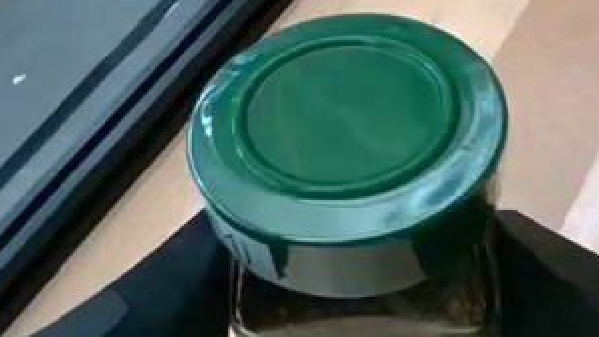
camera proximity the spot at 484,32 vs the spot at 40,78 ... the spot at 484,32
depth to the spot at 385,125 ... 8.4 cm
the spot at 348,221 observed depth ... 7.6 cm
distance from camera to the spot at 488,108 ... 8.3 cm
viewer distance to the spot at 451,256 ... 8.3 cm
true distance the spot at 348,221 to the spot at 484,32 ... 19.9 cm
